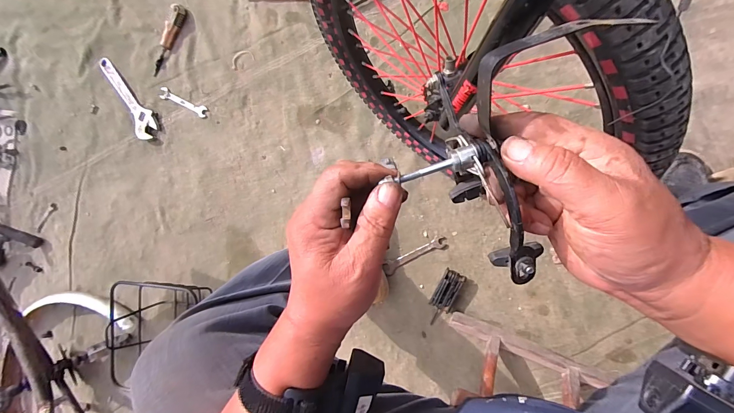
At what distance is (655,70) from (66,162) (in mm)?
1222

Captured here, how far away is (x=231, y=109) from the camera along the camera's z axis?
2.683 ft

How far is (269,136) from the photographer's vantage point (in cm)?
79.7

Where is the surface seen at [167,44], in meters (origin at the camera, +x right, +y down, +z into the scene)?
(-0.490, -0.397, 0.823)

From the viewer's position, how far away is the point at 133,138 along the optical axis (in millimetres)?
860

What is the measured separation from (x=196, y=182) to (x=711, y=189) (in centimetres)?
96.4

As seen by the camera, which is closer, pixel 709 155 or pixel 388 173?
pixel 388 173

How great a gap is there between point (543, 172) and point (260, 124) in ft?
2.420

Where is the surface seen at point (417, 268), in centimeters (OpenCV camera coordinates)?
(11.0, 13.5, 72.8)

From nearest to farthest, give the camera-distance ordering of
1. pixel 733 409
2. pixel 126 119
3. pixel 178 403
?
pixel 733 409 < pixel 178 403 < pixel 126 119

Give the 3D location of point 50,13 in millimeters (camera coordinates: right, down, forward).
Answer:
(-833, -507, 882)

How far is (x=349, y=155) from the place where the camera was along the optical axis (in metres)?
0.749

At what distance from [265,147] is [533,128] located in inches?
27.29

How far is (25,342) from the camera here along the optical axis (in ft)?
2.584

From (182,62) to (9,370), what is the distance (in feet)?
3.583

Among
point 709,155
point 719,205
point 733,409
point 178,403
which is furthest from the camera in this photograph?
point 709,155

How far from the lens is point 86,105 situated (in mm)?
878

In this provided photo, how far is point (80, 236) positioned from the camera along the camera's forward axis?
92.8 centimetres

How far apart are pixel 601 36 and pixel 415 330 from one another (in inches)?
24.76

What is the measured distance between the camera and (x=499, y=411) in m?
0.286

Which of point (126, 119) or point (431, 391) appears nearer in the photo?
point (431, 391)

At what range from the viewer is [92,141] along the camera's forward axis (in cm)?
87.6
